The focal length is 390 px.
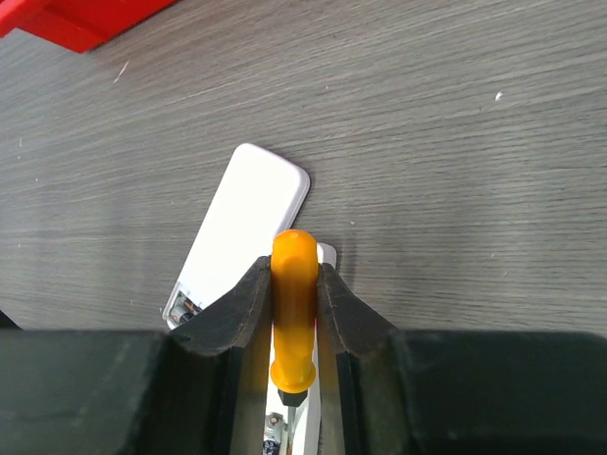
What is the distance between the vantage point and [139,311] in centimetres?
28.8

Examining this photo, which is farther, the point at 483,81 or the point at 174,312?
the point at 174,312

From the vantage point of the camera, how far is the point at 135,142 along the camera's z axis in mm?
312

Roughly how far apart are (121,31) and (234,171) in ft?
0.715

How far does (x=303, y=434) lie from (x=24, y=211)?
1.255 feet

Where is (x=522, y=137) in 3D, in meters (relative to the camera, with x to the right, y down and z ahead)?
(0.096, -0.040, 0.168)

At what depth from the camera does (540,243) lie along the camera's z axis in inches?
6.31

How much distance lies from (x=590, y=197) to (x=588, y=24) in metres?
0.074

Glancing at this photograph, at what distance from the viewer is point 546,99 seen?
16.4cm

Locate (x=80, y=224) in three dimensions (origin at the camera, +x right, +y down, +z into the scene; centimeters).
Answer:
(-20.0, -0.3, 34.2)

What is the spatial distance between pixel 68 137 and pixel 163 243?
18.3 cm

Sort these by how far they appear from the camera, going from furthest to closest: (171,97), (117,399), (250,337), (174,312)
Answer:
1. (171,97)
2. (174,312)
3. (250,337)
4. (117,399)

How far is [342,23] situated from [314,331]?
0.177 m

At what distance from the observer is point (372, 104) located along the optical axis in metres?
0.207

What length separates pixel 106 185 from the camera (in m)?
0.327

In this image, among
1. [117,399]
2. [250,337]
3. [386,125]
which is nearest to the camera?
[117,399]

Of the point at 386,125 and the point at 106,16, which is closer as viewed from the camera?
the point at 386,125

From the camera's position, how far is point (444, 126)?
0.186 meters

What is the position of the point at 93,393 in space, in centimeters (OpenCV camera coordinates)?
(-1.7, 1.3, 3.1)

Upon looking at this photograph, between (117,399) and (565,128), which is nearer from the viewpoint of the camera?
(117,399)

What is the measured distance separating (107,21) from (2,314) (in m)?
0.248

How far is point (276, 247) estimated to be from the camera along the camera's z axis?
126 millimetres

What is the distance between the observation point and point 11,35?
46.4 centimetres
